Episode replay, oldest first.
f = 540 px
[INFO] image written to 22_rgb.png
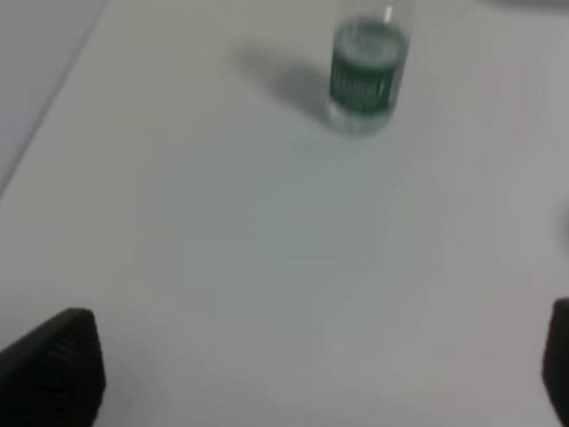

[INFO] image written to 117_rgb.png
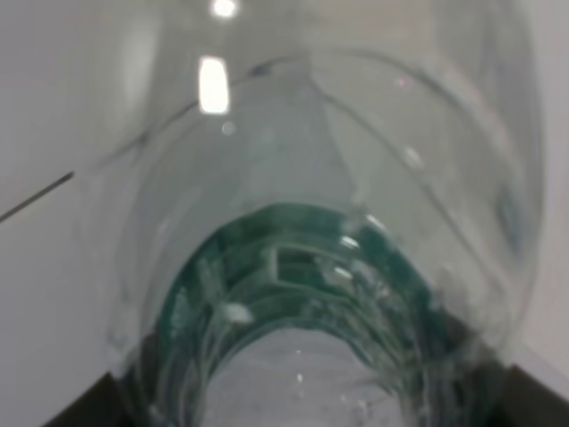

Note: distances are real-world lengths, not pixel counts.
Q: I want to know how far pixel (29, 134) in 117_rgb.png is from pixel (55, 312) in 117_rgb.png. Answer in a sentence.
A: The distance separating pixel (29, 134) in 117_rgb.png and pixel (55, 312) in 117_rgb.png is roughly 116 mm.
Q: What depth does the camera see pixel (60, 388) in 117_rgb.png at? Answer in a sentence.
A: From where the picture was taken, pixel (60, 388) in 117_rgb.png is about 368 mm away.
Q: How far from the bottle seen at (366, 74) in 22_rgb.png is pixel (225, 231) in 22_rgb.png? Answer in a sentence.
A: distance from pixel (225, 231) in 22_rgb.png to the bottle seen at (366, 74) in 22_rgb.png is roughly 154 mm
